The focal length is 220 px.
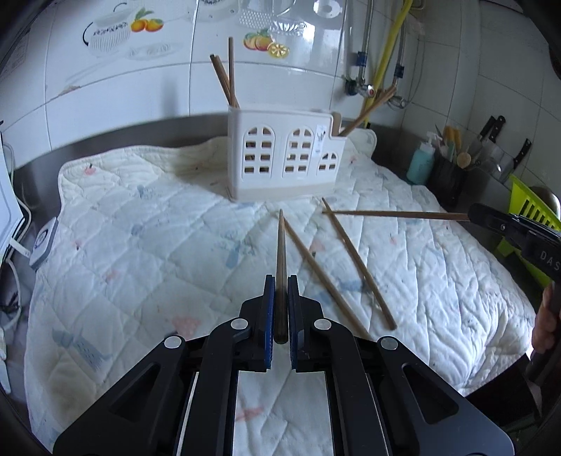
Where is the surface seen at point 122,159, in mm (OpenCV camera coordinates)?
(-296, -125, 306)

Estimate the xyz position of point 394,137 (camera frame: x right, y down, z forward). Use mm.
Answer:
(366, -291, 594)

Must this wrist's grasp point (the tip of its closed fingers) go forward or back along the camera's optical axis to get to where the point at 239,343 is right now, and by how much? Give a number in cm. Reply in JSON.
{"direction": "back", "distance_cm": 5.9}

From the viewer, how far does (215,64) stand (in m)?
0.236

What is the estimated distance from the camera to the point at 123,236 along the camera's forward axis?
23.4 centimetres

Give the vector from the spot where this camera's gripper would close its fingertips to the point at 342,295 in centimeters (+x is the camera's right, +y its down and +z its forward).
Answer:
(6.3, 3.8, 8.2)

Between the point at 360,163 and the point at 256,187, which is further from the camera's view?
the point at 360,163

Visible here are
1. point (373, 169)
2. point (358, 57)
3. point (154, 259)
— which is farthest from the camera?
point (373, 169)

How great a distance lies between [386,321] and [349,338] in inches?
6.25

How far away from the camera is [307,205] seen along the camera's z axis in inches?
13.46

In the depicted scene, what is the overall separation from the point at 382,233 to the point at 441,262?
0.369 feet

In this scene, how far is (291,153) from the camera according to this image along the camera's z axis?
1.005 feet

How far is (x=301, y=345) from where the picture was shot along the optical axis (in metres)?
0.070

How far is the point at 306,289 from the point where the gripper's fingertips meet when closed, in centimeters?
9.2

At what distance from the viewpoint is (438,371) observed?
5.37 inches

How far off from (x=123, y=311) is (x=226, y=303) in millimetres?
107

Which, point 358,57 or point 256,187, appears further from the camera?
point 358,57

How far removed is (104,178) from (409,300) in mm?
527

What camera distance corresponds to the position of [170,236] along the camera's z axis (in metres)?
0.247

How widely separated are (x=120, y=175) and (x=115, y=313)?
28.4 cm

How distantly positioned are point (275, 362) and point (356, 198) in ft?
1.040

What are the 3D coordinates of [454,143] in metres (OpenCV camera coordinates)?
(0.497, -0.241, 0.442)

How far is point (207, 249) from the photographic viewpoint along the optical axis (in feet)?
0.789

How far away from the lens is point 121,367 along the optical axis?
0.375 feet

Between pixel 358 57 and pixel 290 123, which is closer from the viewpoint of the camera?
pixel 290 123

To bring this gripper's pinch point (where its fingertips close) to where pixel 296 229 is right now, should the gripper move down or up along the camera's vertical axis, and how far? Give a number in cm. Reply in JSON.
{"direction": "up", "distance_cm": 3.2}

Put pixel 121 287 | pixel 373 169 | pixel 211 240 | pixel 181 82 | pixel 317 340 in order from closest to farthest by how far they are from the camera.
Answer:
pixel 317 340 → pixel 121 287 → pixel 211 240 → pixel 181 82 → pixel 373 169
